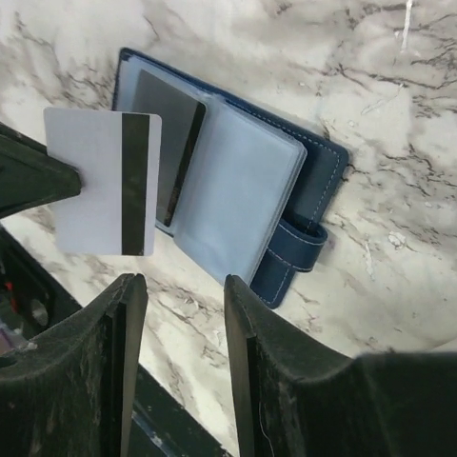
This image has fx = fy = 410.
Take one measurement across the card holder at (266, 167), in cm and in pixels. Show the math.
Actual size ≈ 9.6 cm
Opposite edges: (177, 243), (245, 101)
Apparent size = √((245 − 177)² + (243 − 101)²) = 157 px
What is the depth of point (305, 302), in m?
0.232
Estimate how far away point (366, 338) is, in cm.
21.4
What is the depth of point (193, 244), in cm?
25.5
